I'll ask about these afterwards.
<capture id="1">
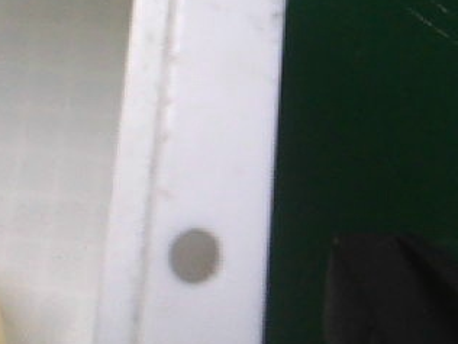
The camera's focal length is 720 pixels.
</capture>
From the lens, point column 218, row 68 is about 9.9 centimeters away.
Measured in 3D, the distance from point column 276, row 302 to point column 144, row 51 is 22.4 centimeters.
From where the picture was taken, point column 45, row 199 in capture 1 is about 29.8 centimeters away.
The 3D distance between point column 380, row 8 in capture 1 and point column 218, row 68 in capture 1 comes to 19.5 centimeters.
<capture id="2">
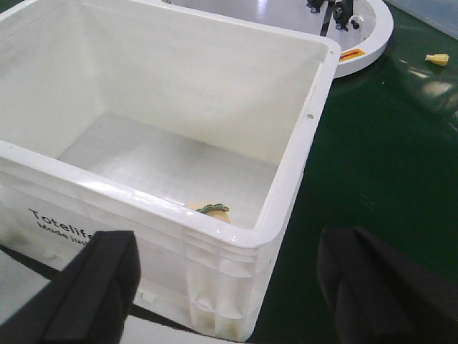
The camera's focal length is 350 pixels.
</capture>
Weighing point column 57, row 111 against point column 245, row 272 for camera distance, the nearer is point column 245, row 272.
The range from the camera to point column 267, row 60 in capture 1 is 10.1 centimeters.
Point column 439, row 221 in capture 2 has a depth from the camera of 46.5 centimeters.
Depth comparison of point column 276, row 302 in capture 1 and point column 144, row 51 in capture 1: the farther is point column 276, row 302 in capture 1.
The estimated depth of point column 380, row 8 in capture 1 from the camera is 27.9 centimeters.
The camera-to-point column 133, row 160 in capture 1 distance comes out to 9.8 centimeters.
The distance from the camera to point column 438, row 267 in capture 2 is 42.3 centimeters.
